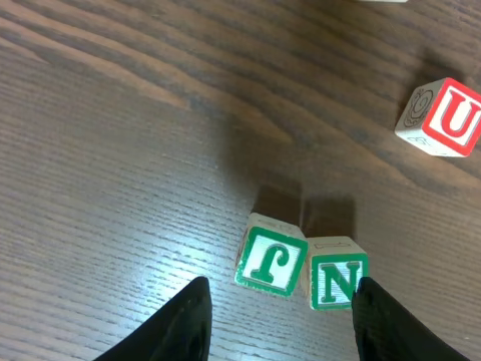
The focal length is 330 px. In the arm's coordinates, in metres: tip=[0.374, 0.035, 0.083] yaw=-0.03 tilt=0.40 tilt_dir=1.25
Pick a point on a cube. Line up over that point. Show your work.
Cube: pixel (272, 255)
Spot straight below the gripper: (261, 242)
Offset right in the picture ~ 0.005 m
Offset up in the picture ~ -0.006 m
Picture right, in the arm's axes = (cos(yaw), sin(yaw)) = (cos(-0.03), sin(-0.03)) = (1.000, -0.030)
Picture up, in the arm's axes = (-sin(yaw), cos(yaw)) = (0.030, 1.000)
Move = offset right * picture right + offset up * picture up = 0.005 * (1.000, -0.030) + (-0.006) * (0.030, 1.000) = (0.005, -0.006) m
Goal = tip + move = (0.374, 0.035) + (0.005, -0.006) = (0.379, 0.029) m
Distance to move = sqrt(0.005**2 + (-0.006)**2) = 0.008 m
Lined up to begin with (within 0.02 m)? 0.008 < 0.02, so yes
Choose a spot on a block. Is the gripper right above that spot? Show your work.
Block: pixel (448, 111)
Spot straight below the gripper: (261, 242)
Offset right in the picture ~ 0.091 m
Offset up in the picture ~ 0.065 m
Picture right, in the arm's axes = (cos(yaw), sin(yaw)) = (cos(-0.03), sin(-0.03)) = (1.000, -0.030)
Picture up, in the arm's axes = (-sin(yaw), cos(yaw)) = (0.030, 1.000)
Move = offset right * picture right + offset up * picture up = 0.091 * (1.000, -0.030) + 0.065 * (0.030, 1.000) = (0.093, 0.062) m
Goal = tip + move = (0.374, 0.035) + (0.093, 0.062) = (0.467, 0.097) m
Distance to move = sqrt(0.093**2 + 0.062**2) = 0.112 m
Lined up (within 0.02 m)? 0.112 >= 0.02, so no
